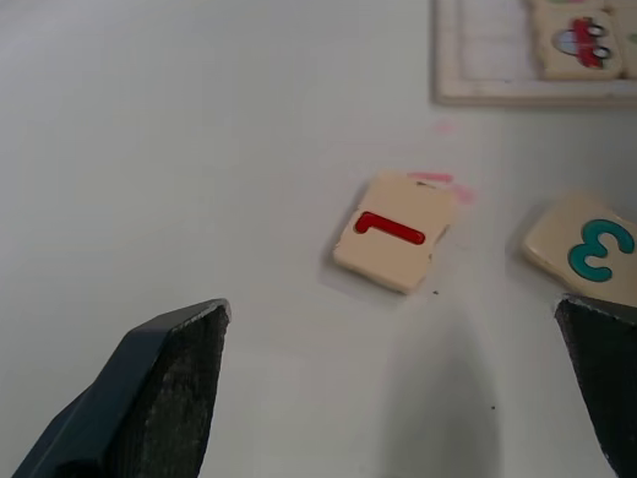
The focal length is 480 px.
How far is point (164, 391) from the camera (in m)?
0.068
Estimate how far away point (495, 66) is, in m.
0.176
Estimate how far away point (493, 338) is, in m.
0.129
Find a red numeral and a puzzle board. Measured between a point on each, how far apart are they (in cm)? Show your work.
Red numeral: at (368, 220), depth ≈ 14.5 cm
Puzzle board: at (488, 64), depth ≈ 17.8 cm
Difference in the image plane ≈ 7.6 cm
Depth difference = 17.8 - 14.5 = 3.3 cm
Total distance = √(difference in the image plane² + depth difference²) = √(7.6² + 3.3²) = 8.3 cm
